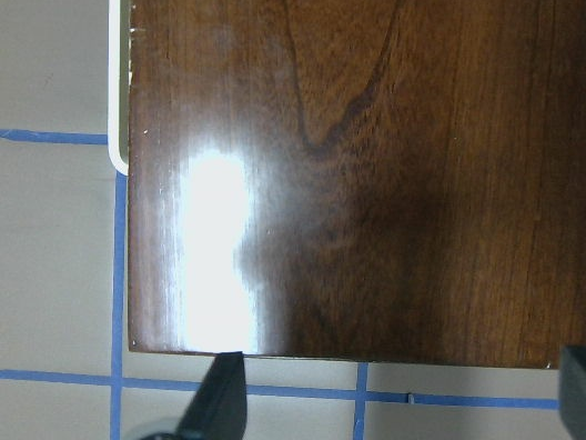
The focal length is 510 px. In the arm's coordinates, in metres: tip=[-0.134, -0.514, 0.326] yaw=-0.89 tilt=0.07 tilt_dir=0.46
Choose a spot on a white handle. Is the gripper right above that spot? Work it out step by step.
White handle: pixel (114, 135)
Spot straight below the gripper: (379, 269)
Offset right in the picture ≈ -0.167 m
Offset up in the picture ≈ 0.078 m
Picture right, in the arm's axes = (cos(yaw), sin(yaw)) = (cos(-0.89), sin(-0.89)) = (0.629, -0.777)
Picture up, in the arm's axes = (-sin(yaw), cos(yaw)) = (0.777, 0.629)
Move = offset right · picture right + offset up · picture up = -0.167 · (0.629, -0.777) + 0.078 · (0.777, 0.629) = (-0.044, 0.179) m
Target = tip + move = (-0.134, -0.514) + (-0.044, 0.179) = (-0.178, -0.335) m
Distance to move = √((-0.044)² + 0.179²) = 0.184 m
Lined up (within 0.02 m)? 0.184 ≥ 0.02, so no
